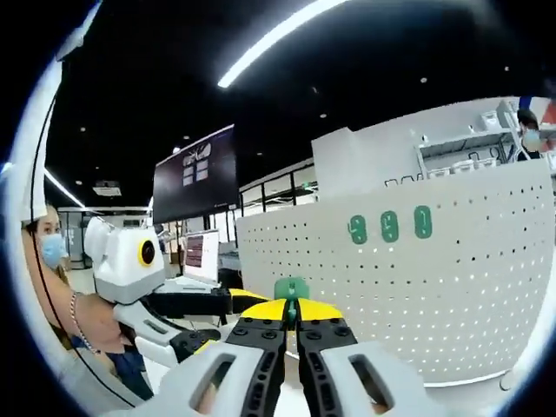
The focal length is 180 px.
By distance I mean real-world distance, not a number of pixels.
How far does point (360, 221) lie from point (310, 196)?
3.760 metres

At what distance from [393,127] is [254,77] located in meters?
2.144

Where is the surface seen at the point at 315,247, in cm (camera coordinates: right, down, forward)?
(4.9, 6.1, 32.7)

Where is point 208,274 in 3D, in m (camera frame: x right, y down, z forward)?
(-0.360, 0.274, 0.734)

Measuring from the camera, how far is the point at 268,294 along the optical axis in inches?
16.47

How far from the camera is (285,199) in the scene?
447.8cm

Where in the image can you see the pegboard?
(452,287)

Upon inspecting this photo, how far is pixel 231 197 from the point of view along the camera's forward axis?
0.641 metres

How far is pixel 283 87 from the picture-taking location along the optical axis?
2.014 m

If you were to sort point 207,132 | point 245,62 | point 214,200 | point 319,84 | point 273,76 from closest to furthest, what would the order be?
1. point 214,200
2. point 245,62
3. point 273,76
4. point 319,84
5. point 207,132

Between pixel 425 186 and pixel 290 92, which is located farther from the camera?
pixel 290 92

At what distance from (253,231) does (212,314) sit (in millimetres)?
292

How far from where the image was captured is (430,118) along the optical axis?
6.080 feet

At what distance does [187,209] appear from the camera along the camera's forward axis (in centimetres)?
72.6

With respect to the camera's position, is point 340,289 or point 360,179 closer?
point 340,289

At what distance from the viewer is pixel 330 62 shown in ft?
5.203

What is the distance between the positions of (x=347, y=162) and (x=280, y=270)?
2735 mm

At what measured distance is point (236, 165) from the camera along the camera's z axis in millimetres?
659
